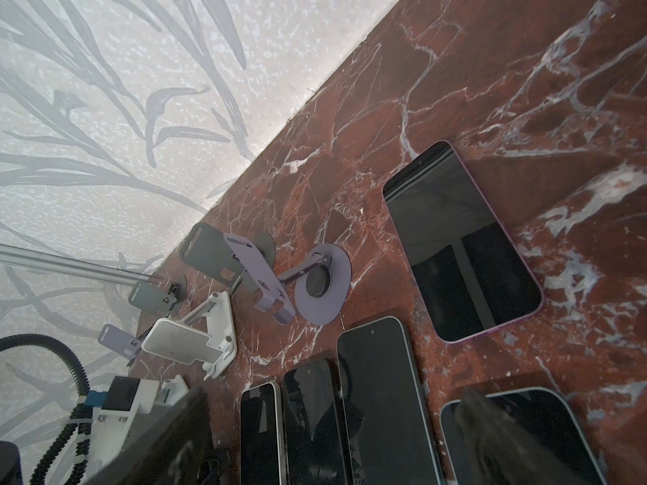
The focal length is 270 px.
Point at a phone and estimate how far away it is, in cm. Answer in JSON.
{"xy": [478, 287], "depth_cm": 18.8}
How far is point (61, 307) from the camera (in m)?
0.716
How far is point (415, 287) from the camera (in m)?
0.228
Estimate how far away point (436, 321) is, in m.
0.201
